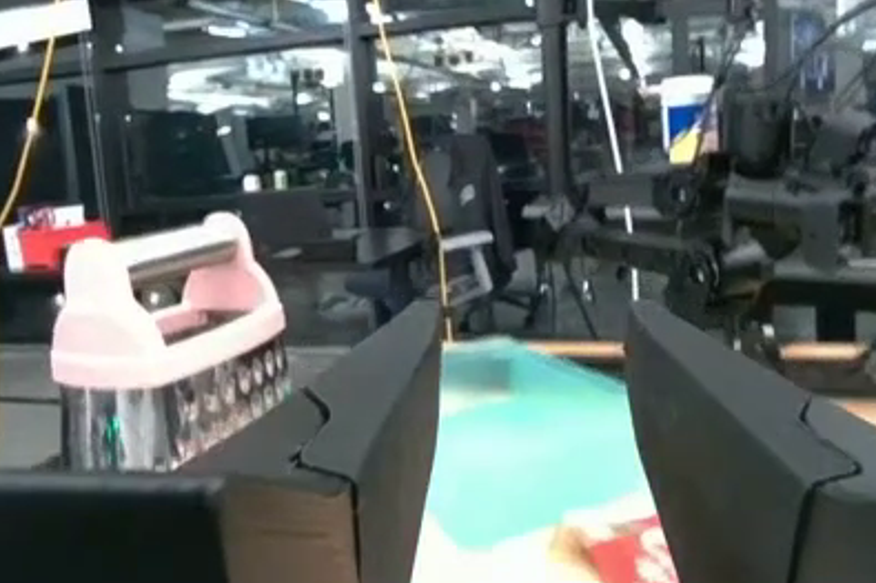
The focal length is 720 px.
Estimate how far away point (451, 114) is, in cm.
362.0
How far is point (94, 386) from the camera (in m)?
0.35
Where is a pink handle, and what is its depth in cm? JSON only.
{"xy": [171, 344], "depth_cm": 35.9}
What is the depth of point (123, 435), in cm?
35.2
